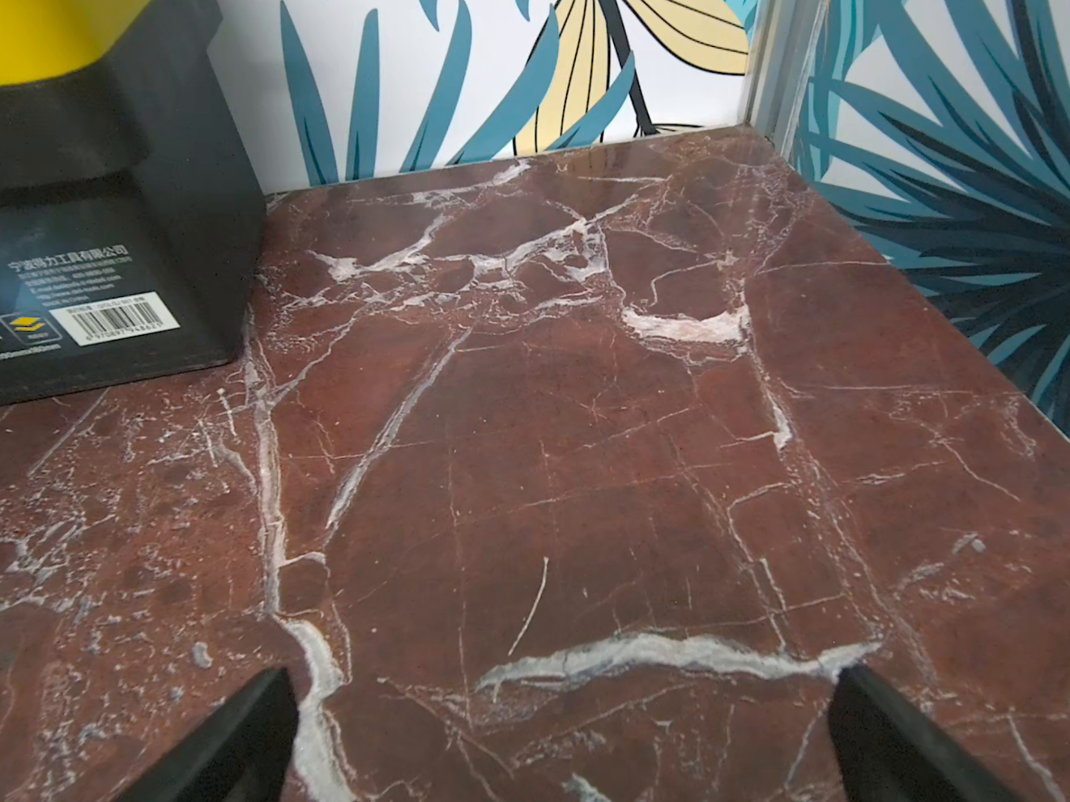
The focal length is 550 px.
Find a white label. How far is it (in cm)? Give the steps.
Pixel: (138, 315)
Edge pixels: (64, 328), (167, 309)
Span in pixels = sqrt((167 - 64)^2 + (328 - 309)^2) = 105 px
Real span: about 4.3 cm
Depth = focal length * real span / span in pixels = 550 * 4.3 / 105 = 22.5 cm
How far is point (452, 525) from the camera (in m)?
0.21
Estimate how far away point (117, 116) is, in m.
0.18
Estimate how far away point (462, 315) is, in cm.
29.2
